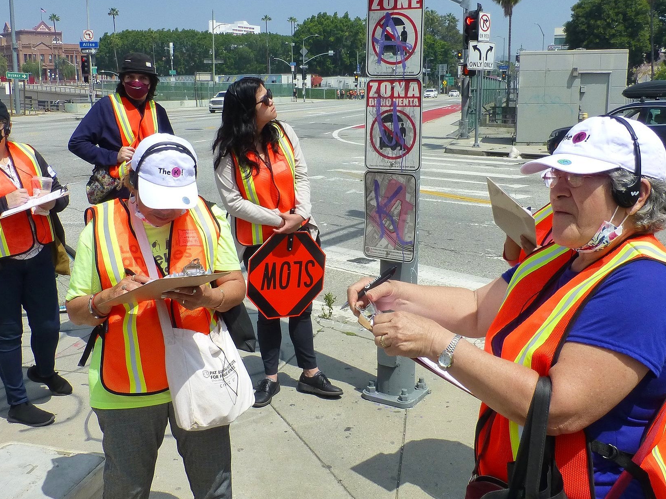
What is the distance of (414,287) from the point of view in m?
2.55

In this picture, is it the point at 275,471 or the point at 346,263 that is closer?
the point at 275,471

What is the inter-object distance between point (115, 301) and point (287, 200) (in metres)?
2.17

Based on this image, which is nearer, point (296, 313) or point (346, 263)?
point (296, 313)

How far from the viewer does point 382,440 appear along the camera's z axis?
155 inches

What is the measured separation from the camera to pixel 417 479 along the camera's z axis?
355 centimetres

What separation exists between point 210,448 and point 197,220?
86 cm

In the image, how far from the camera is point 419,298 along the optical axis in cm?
250

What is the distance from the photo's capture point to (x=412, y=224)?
4.06 metres

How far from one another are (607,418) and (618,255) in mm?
418

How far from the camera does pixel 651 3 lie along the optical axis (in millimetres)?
56168

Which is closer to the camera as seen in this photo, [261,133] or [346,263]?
[261,133]

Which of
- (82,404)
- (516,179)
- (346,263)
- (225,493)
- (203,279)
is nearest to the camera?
(203,279)

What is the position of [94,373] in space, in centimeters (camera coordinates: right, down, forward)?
(-87, 45, 253)

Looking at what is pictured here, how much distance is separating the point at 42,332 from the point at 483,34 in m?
17.6

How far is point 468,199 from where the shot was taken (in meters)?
12.2

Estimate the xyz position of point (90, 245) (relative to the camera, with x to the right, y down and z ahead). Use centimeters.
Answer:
(-87, -2, 250)

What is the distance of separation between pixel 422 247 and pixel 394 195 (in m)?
4.68

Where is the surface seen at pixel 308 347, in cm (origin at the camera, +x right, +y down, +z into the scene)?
(-16, 62, 448)

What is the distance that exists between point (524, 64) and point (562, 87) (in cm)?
143

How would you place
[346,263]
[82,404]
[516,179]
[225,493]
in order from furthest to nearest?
[516,179]
[346,263]
[82,404]
[225,493]

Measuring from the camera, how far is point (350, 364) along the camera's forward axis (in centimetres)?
502

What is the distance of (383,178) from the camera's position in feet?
13.4
